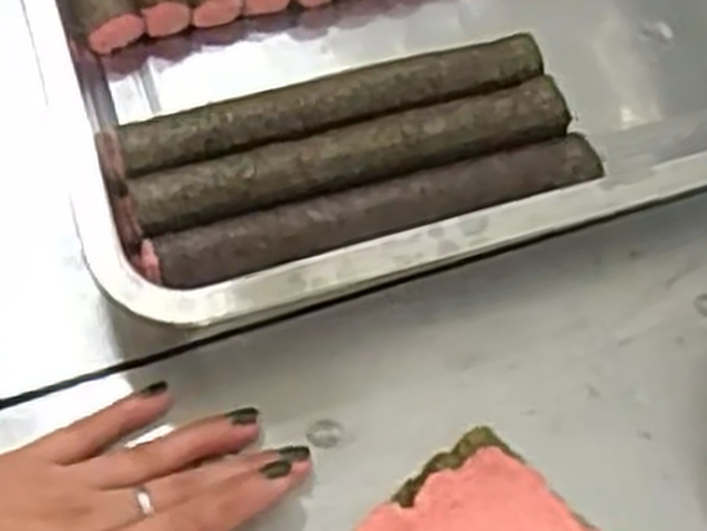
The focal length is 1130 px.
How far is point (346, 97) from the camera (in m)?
0.505
